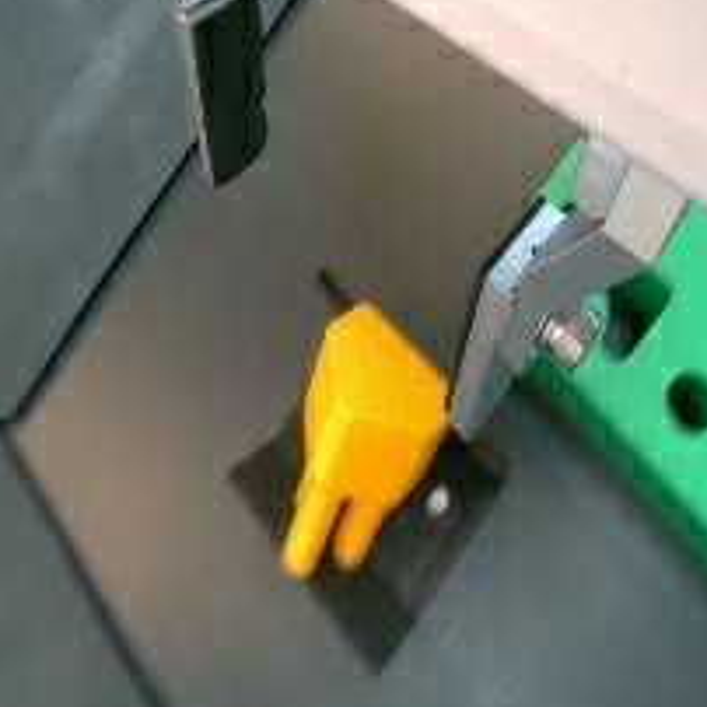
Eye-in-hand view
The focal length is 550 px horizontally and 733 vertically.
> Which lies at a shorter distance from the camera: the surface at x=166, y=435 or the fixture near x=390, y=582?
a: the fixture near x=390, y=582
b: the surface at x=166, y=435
a
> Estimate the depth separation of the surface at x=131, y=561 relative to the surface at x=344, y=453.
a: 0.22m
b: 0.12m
b
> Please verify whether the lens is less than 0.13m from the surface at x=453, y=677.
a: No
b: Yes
a
